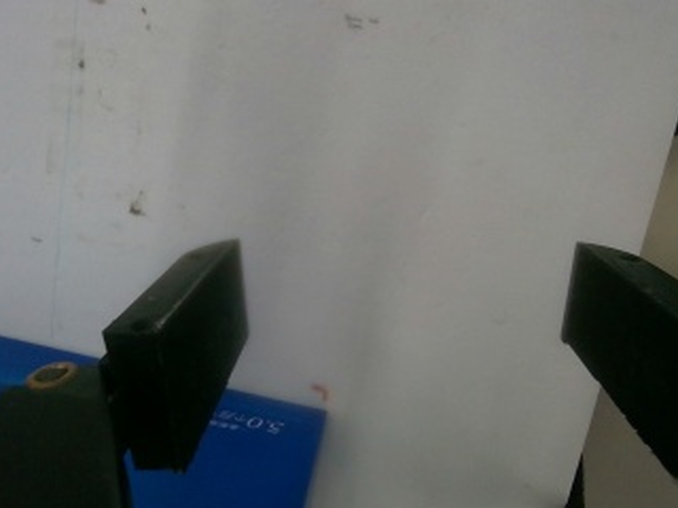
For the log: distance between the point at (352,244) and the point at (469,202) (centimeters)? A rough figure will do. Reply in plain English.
Between the point at (352,244) and the point at (469,202), the distance is 6 centimeters.
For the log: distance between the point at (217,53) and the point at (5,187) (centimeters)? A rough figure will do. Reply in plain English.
Between the point at (217,53) and the point at (5,187), the distance is 13 centimeters.
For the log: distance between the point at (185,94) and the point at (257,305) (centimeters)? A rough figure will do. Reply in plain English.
Between the point at (185,94) and the point at (257,305), the distance is 11 centimeters.
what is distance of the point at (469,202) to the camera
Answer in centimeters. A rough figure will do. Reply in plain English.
From the viewpoint of this photo, the point at (469,202) is 23 centimeters away.
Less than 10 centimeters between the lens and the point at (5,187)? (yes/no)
No.
